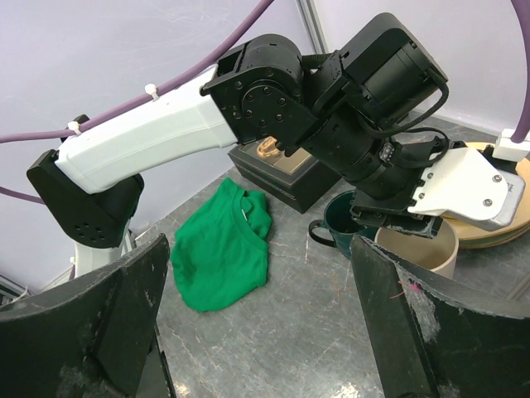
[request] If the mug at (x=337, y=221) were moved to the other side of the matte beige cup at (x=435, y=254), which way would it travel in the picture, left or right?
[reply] right
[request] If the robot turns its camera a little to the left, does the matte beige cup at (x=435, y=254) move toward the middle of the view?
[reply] no
